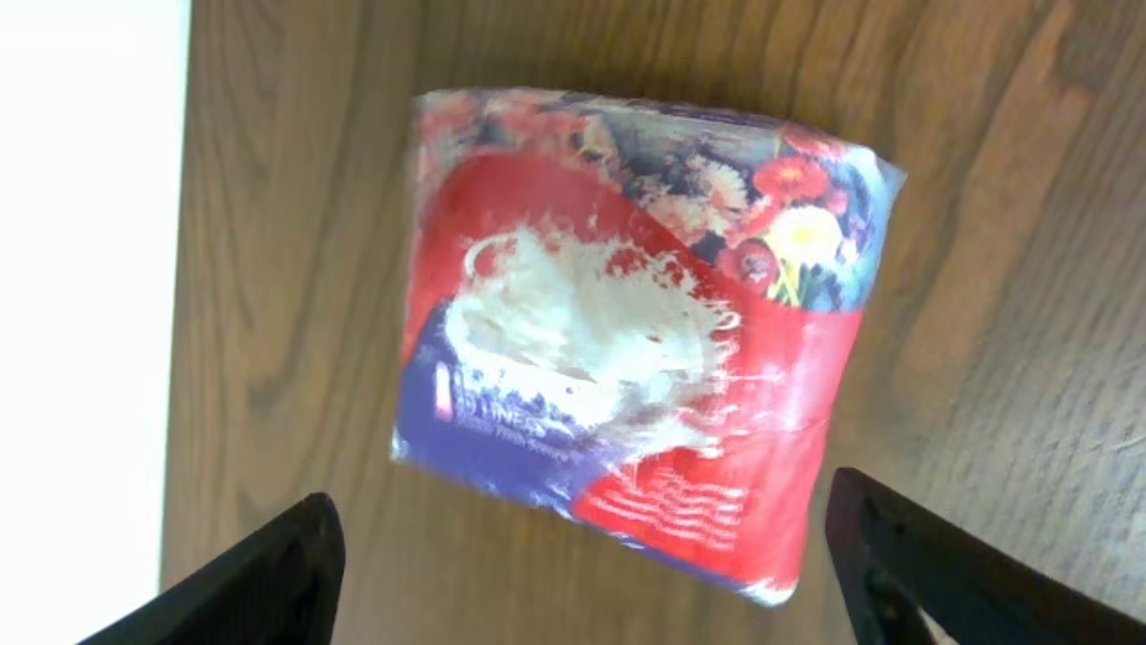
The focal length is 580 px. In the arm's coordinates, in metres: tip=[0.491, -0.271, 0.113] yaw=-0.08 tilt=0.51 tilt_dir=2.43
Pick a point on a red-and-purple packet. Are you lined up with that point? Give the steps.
Red-and-purple packet: pixel (650, 233)
Going straight down, the gripper lands at: (661, 431)
Offset right in the picture ≈ -0.004 m
Offset up in the picture ≈ 0.049 m
Picture right, in the arm's axes = (cos(yaw), sin(yaw)) = (cos(-0.08), sin(-0.08)) = (0.997, -0.080)
Picture up, in the arm's axes = (-sin(yaw), cos(yaw)) = (0.080, 0.997)
Move = offset right * picture right + offset up * picture up = -0.004 * (0.997, -0.080) + 0.049 * (0.080, 0.997) = (0.000, 0.049) m
Target = tip + move = (0.491, -0.271) + (0.000, 0.049) = (0.491, -0.222) m
Distance to move = sqrt(0.000^2 + 0.049^2) = 0.049 m
Lined up (within 0.02 m)? 0.049 >= 0.02, so no
